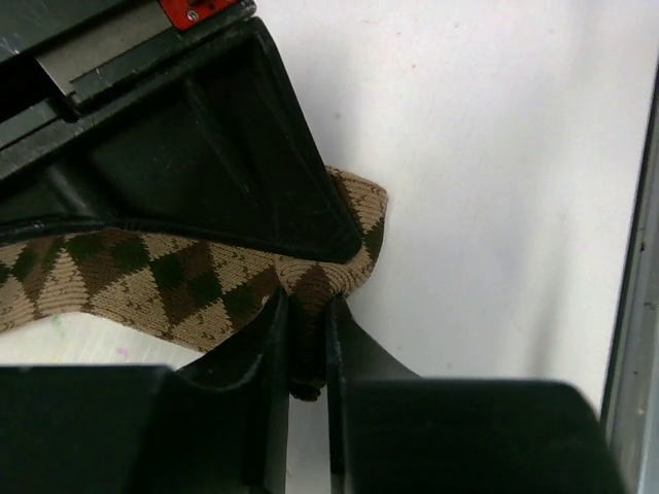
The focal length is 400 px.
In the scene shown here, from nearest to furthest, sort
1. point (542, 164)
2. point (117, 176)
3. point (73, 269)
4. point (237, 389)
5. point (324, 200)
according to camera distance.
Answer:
1. point (237, 389)
2. point (117, 176)
3. point (324, 200)
4. point (73, 269)
5. point (542, 164)

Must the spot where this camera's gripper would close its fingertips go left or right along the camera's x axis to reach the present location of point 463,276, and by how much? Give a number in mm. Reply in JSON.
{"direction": "right", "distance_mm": 63}

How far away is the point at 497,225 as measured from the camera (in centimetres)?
17.4

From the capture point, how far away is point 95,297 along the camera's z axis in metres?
0.16

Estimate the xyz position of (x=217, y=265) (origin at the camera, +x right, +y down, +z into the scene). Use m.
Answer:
(-0.043, 0.006, 0.158)

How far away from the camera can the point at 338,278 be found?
142 mm

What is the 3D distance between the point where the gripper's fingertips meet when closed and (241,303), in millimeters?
29

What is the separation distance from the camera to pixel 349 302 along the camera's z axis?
16.5 cm

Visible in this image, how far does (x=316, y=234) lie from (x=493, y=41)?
0.466ft

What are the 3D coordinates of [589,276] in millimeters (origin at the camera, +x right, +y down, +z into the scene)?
(111, 11, 170)

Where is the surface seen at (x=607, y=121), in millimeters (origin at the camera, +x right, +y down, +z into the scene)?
(131, -60, 187)

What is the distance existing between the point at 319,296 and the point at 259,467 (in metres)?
0.07

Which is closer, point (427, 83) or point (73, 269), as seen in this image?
point (73, 269)

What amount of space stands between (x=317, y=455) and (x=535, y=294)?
0.359 feet

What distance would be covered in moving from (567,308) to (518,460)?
0.533 feet

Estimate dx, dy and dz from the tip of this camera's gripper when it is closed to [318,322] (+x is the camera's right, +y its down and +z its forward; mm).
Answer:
(3, 5, -22)

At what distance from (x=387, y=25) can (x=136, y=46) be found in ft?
0.47

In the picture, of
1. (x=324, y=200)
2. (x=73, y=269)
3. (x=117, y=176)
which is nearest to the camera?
(x=117, y=176)

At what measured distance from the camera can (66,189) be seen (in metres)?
0.10

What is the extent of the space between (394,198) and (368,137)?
0.102ft

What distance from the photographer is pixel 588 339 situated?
164 mm

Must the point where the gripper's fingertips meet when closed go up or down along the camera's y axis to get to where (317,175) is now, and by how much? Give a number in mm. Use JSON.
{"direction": "up", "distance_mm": 42}

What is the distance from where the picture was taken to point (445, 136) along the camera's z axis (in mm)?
183

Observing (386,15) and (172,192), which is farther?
(386,15)

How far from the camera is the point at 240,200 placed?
120 millimetres

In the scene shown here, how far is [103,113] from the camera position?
0.09 meters

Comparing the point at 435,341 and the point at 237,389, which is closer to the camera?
the point at 237,389
